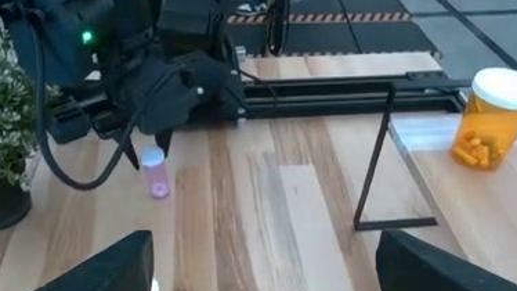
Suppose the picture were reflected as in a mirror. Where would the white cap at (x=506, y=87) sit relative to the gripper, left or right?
left
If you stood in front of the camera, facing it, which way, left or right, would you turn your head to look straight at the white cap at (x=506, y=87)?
left
